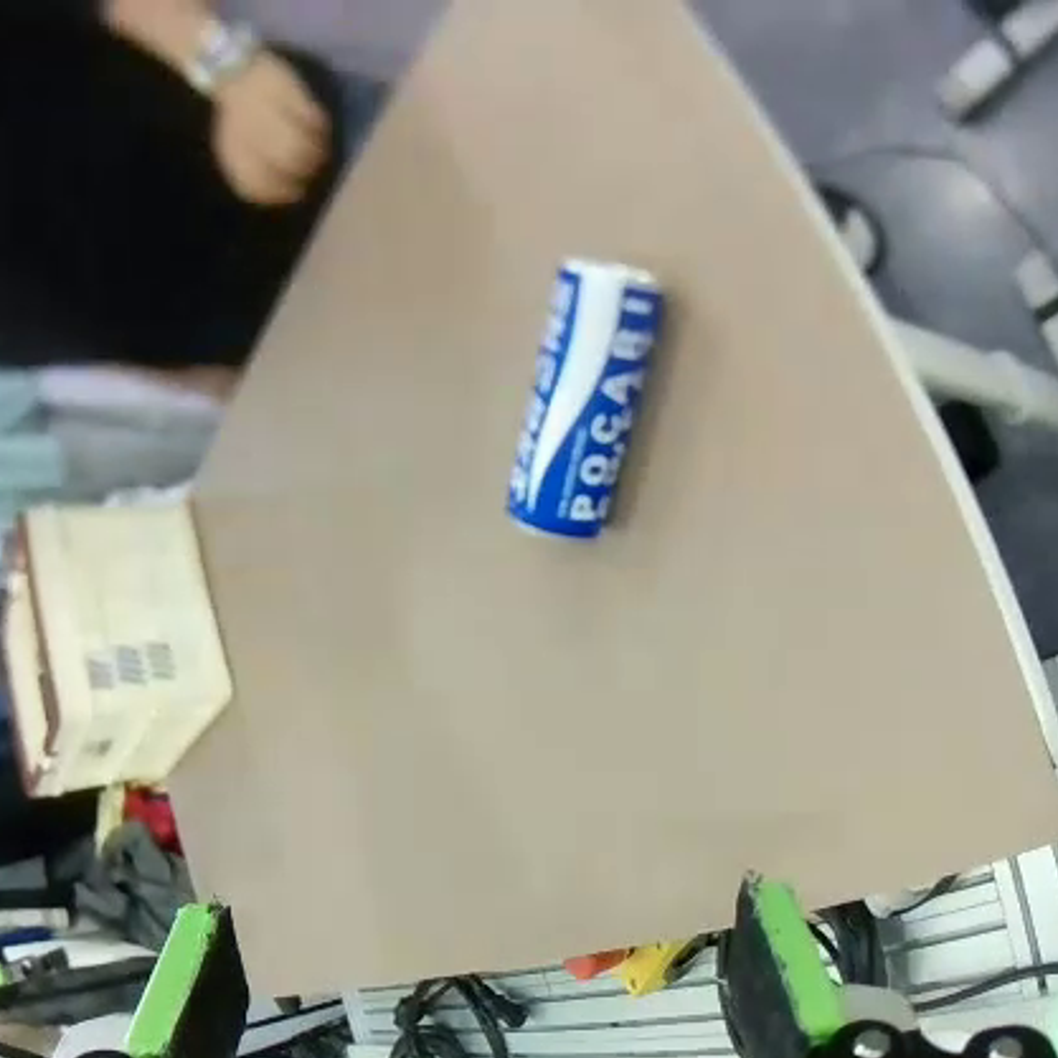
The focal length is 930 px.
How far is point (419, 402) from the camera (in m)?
0.632
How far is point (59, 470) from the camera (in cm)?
188.6
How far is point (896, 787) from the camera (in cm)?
36.3
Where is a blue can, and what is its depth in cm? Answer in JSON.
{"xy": [582, 397], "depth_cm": 43.6}
